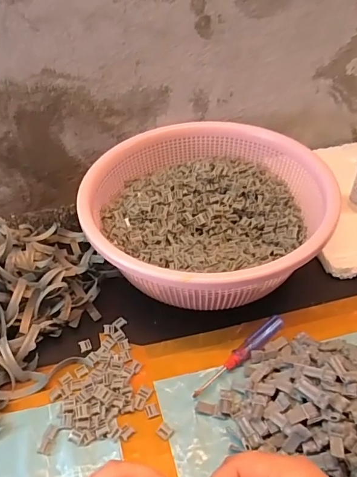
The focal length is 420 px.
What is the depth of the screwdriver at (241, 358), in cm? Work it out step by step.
Opposite edges: (192, 397), (282, 318)
Real size across the line of sight ≈ 11.8 cm
Apparent size = √((282 − 192)² + (397 − 318)²) = 120 px
Distance = focal length × real size / apparent size = 420 × 11.8 / 120 = 41.3 cm
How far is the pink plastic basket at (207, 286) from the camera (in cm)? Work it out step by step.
Opposite edges: (76, 212), (340, 212)
Real size across the line of sight ≈ 30.5 cm
Apparent size = 340 − 76 = 264 px
Distance = focal length × real size / apparent size = 420 × 30.5 / 264 = 48.5 cm
